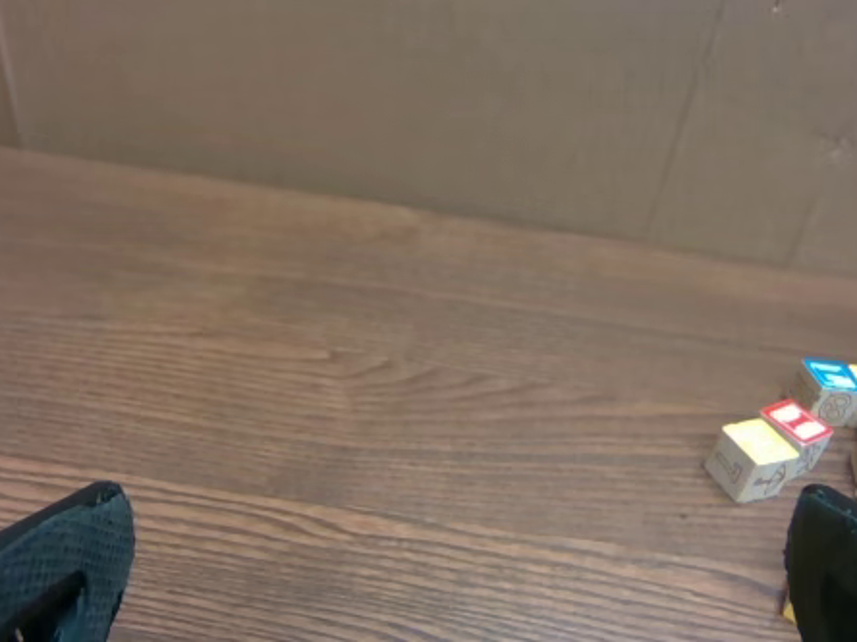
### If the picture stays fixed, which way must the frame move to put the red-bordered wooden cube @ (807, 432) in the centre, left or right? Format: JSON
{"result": "right"}

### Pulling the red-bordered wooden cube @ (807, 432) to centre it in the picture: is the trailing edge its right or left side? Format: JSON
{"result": "right"}

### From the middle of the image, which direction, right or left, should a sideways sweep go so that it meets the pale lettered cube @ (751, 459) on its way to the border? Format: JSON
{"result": "right"}

